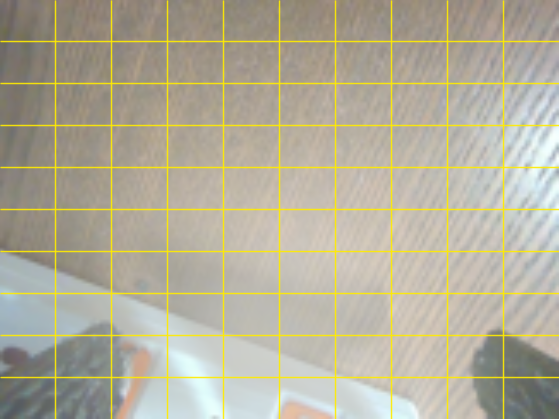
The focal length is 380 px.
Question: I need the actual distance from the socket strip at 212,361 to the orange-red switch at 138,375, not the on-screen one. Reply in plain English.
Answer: Roughly 19mm.

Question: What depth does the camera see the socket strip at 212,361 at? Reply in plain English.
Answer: Estimated at 106mm.

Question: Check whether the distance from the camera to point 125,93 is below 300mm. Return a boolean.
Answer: True

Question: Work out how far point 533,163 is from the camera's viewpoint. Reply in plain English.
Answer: Depth: 108mm.

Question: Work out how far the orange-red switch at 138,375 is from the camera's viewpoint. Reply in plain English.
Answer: Its depth is about 102mm.

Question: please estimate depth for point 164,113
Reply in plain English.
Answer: 110mm or so.

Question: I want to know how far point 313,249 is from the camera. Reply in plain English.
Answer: 116mm.

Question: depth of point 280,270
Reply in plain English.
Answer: 118mm.

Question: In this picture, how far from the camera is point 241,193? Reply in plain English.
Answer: About 114mm.

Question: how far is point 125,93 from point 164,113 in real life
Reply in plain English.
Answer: About 12mm apart.

